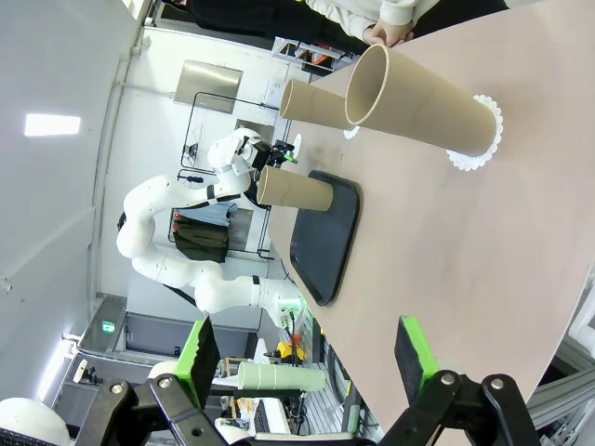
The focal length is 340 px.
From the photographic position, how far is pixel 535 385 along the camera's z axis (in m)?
0.229

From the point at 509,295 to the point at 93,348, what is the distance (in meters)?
4.944

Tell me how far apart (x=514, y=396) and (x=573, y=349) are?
0.909 meters

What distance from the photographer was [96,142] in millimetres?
3476

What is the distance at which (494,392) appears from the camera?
86 mm

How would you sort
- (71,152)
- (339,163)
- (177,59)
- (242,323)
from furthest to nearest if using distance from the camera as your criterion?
(242,323) > (177,59) > (71,152) > (339,163)

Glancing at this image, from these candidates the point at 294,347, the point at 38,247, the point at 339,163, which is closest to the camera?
the point at 339,163

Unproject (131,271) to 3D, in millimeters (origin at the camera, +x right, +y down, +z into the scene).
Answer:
(-2402, 578, 4436)

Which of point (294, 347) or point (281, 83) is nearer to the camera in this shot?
point (294, 347)

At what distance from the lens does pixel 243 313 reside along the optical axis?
509.9 cm

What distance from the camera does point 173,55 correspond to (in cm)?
386.3

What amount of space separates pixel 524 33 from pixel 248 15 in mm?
2295

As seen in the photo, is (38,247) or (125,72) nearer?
(38,247)

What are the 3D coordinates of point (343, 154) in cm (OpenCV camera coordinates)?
(10.1, -17.1, 73.2)

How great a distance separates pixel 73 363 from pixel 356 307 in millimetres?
3932

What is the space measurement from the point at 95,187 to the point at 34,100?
6.919ft

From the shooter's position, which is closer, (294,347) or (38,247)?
(294,347)

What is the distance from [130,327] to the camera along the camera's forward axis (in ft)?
15.740

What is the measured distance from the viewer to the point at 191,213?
13.766 ft

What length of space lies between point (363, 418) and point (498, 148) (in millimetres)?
670

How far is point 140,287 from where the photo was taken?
4.522m

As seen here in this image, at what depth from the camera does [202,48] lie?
392.5cm

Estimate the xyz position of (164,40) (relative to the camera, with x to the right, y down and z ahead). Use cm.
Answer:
(-180.5, -257.7, 377.9)
